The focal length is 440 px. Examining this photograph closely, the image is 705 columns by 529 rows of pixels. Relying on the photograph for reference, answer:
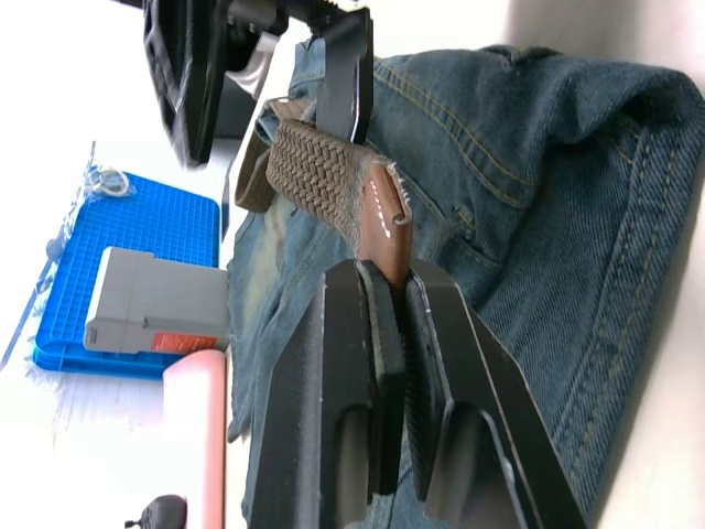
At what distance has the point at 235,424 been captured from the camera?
1.455 ft

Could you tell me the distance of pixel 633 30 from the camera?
16.4 centimetres

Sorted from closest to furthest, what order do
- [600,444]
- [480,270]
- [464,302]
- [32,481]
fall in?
[464,302], [600,444], [480,270], [32,481]

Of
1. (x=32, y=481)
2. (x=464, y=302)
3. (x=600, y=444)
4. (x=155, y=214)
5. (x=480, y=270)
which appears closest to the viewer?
(x=464, y=302)

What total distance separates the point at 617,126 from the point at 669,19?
0.048m

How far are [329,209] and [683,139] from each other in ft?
0.370

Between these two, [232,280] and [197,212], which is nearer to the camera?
[232,280]

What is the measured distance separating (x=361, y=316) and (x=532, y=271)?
0.398ft

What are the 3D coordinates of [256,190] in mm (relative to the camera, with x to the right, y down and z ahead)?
(-105, -80, 474)

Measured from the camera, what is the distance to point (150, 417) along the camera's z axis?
0.604 metres

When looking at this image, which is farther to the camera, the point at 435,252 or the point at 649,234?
the point at 435,252

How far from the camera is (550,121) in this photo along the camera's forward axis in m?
0.155

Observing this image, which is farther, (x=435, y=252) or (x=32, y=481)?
(x=32, y=481)

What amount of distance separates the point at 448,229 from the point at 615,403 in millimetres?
93

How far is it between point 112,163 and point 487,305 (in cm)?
84.7

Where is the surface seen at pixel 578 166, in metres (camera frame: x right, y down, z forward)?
(0.081, -0.035, 0.155)

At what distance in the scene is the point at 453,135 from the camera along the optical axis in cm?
20.0

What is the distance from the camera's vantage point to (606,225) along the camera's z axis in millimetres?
146

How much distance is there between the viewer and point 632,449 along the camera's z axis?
0.435 ft

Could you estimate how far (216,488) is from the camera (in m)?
0.436

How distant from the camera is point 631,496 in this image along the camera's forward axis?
130mm

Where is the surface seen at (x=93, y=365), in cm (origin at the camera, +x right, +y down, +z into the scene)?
(-34.4, 13.4, 57.1)

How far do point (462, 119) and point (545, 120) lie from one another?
4.6 centimetres
